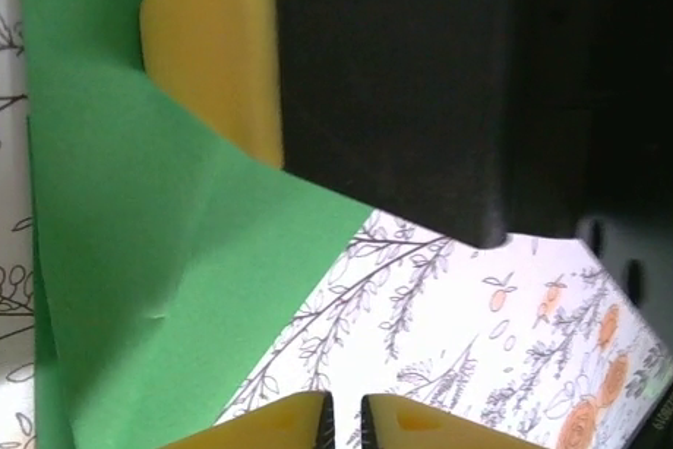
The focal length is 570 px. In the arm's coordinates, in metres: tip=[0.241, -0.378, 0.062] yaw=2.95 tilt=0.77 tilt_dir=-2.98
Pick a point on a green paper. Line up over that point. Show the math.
Green paper: pixel (183, 249)
Going straight down, the gripper lands at: (211, 335)
Error right in the picture ≈ -0.006 m
Error up in the picture ≈ 0.021 m
Picture right, in the arm's axes = (cos(yaw), sin(yaw)) = (cos(2.95), sin(2.95)) = (-0.982, 0.190)
Picture up, in the arm's axes = (-sin(yaw), cos(yaw)) = (-0.190, -0.982)
Move = error right × picture right + error up × picture up = -0.006 × (-0.982, 0.190) + 0.021 × (-0.190, -0.982) = (0.002, -0.022) m
Goal = tip + move = (0.241, -0.378) + (0.002, -0.022) = (0.243, -0.400) m
Distance to move = √(0.002² + (-0.022)²) = 0.022 m
Lined up to begin with (within 0.02 m)? 0.022 ≥ 0.02, so no
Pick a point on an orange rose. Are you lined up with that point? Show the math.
Orange rose: pixel (616, 373)
Going straight down, the gripper lands at: (211, 335)
Error right in the picture ≈ 0.228 m
Error up in the picture ≈ -0.091 m
Picture right, in the arm's axes = (cos(yaw), sin(yaw)) = (cos(2.95), sin(2.95)) = (-0.982, 0.190)
Picture up, in the arm's axes = (-sin(yaw), cos(yaw)) = (-0.190, -0.982)
Move = error right × picture right + error up × picture up = 0.228 × (-0.982, 0.190) + (-0.091) × (-0.190, -0.982) = (-0.207, 0.133) m
Goal = tip + move = (0.241, -0.378) + (-0.207, 0.133) = (0.034, -0.245) m
Distance to move = √((-0.207)² + 0.133²) = 0.246 m
Lined up (within 0.02 m)? 0.246 ≥ 0.02, so no
